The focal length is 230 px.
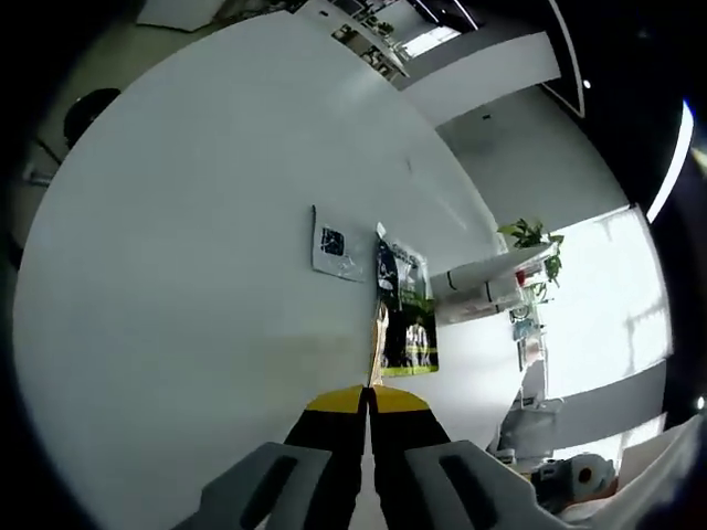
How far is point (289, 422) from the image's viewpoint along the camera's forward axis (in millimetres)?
125

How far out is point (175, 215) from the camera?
103mm

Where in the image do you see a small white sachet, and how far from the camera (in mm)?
(336, 244), 202 mm

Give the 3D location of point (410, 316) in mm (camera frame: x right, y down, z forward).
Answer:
(49, 40, 246)

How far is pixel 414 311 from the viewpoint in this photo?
253 millimetres

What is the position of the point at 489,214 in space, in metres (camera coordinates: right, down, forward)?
(0.774, -0.395, 1.255)

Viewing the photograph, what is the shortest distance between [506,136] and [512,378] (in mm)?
2889

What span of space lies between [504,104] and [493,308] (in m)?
3.529

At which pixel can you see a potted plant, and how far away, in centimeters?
[530, 234], 89.0 centimeters

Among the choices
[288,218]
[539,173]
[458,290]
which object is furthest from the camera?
[539,173]

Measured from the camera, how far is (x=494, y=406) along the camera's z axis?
45.9 cm

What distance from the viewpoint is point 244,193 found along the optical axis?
5.72 inches

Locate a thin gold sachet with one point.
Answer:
(378, 340)

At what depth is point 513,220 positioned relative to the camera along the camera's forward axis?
2147 mm

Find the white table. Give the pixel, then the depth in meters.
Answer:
[188,331], 0.098 meters

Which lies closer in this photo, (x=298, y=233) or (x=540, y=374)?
(x=298, y=233)

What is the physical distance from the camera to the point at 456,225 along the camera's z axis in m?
0.517

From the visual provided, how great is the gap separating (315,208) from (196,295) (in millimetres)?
125

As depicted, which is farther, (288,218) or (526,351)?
(526,351)

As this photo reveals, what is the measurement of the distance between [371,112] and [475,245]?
0.468 m

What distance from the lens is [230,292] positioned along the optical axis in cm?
12.4
